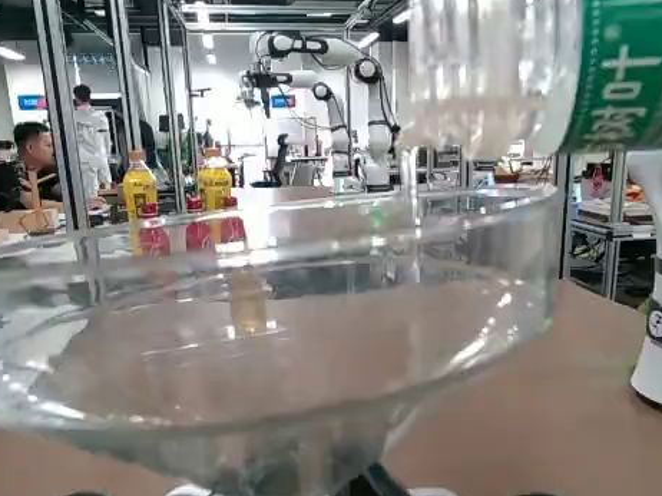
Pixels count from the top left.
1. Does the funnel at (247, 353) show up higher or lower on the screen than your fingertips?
Higher
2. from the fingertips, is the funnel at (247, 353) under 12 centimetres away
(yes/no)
Yes
